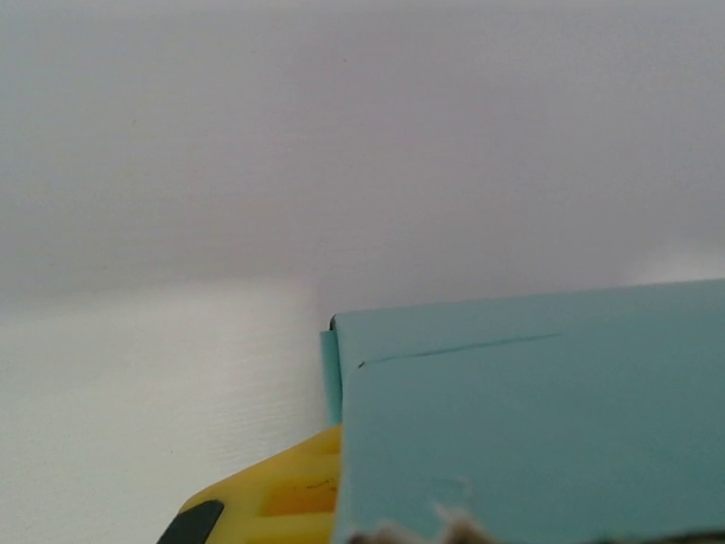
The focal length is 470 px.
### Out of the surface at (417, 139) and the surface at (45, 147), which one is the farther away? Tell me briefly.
Farther: the surface at (417, 139)

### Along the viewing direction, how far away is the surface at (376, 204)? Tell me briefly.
Roughly 21 cm from the viewpoint.

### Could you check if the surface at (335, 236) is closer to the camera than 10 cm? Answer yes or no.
no

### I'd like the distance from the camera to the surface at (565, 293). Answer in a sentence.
It's about 23 cm away.

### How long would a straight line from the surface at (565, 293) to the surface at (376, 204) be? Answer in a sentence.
It comes to 10 cm.

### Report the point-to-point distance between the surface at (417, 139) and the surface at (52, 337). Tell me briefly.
Estimated: 18 cm.

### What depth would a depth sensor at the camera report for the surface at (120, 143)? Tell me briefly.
19 cm from the camera.

